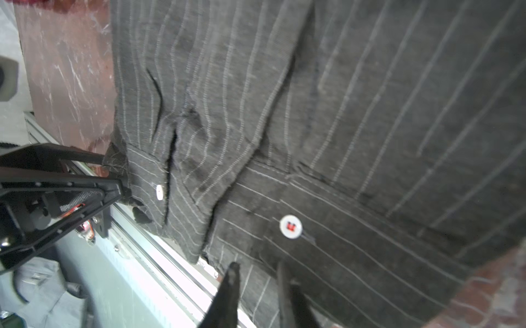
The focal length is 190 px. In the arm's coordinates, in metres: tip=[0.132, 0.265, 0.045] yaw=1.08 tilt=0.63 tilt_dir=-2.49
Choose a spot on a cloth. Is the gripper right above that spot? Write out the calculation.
Cloth: at (342, 114)
Going straight down, the gripper lands at: (273, 247)
Offset right in the picture ≈ 0.031 m
Offset up in the picture ≈ 0.072 m
Picture right, in the arm's axes = (cos(yaw), sin(yaw)) = (cos(1.08), sin(1.08)) = (0.471, 0.882)
Picture up, in the arm's axes = (-sin(yaw), cos(yaw)) = (-0.882, 0.471)
Move = offset right * picture right + offset up * picture up = 0.031 * (0.471, 0.882) + 0.072 * (-0.882, 0.471) = (-0.049, 0.061) m
New position = tip + move = (0.132, 0.265) + (-0.049, 0.061) = (0.083, 0.326) m
Length of the move = sqrt((-0.049)^2 + 0.061^2) = 0.078 m
Lined up (within 0.02 m)? 0.078 >= 0.02, so no
